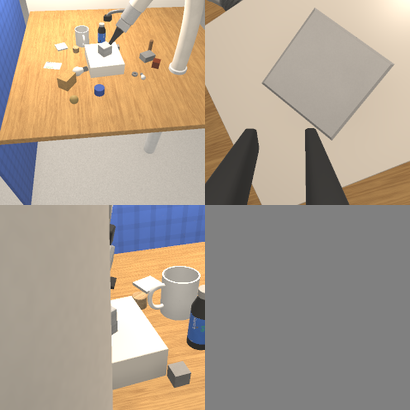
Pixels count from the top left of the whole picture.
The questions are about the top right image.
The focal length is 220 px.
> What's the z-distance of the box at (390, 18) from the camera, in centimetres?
Roughly 15.3 cm.
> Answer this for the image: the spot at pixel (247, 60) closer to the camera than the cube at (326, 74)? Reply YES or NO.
NO
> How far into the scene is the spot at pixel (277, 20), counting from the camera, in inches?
Close to 6.6 in.
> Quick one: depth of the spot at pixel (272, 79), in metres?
The camera is 0.121 m from the spot at pixel (272, 79).
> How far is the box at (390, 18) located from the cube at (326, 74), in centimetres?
Estimated: 7.6 cm.
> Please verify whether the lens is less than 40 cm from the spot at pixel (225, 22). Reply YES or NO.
YES
